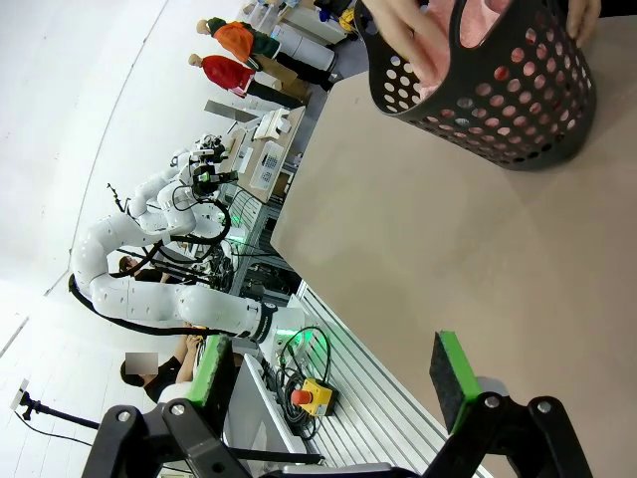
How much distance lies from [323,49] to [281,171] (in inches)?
86.93

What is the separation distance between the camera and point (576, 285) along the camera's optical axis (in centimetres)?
31.1

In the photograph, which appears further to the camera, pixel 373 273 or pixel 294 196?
pixel 294 196

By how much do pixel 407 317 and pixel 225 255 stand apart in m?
1.963

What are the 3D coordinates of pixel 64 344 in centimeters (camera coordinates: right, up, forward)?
(-262.0, -100.7, 293.9)

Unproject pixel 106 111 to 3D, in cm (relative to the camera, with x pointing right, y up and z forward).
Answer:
(-226.7, 143.0, 316.3)

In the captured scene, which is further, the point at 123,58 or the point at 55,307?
the point at 55,307

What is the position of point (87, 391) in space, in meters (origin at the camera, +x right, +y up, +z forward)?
(-2.127, -1.335, 2.616)

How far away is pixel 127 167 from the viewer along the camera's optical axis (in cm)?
345.8

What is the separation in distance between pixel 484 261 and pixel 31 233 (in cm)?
447.0

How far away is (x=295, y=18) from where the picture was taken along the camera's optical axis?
3.199 metres

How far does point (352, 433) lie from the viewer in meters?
0.760

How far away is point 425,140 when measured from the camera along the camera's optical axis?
62.3 centimetres

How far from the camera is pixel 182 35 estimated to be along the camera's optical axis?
3.197 meters

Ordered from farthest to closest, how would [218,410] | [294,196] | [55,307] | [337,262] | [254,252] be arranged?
[55,307] > [254,252] > [294,196] > [337,262] > [218,410]

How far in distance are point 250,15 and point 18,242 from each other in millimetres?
3687

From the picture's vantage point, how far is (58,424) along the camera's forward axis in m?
2.104

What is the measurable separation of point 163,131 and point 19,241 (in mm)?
2189

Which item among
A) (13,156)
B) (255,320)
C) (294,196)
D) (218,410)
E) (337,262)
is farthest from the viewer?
(13,156)

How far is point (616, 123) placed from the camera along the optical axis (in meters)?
0.295

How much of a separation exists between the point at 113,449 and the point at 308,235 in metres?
0.881

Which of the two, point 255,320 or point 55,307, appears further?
point 55,307

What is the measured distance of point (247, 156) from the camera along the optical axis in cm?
280.7
